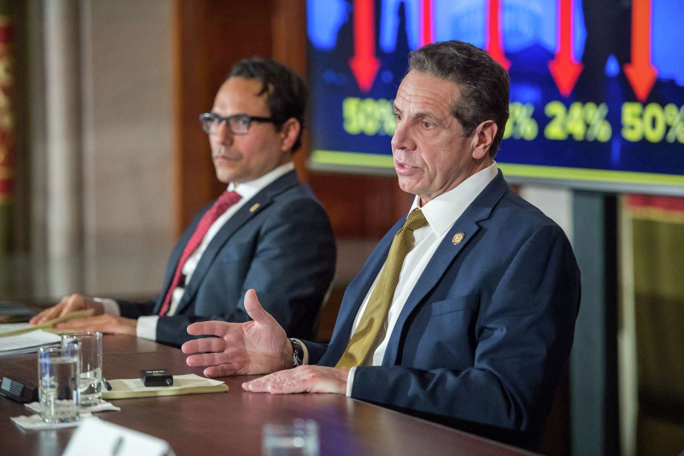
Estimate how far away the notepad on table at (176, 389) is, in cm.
322.7
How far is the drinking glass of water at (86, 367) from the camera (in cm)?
316.7
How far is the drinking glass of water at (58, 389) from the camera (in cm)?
309.6
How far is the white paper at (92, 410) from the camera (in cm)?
314.9
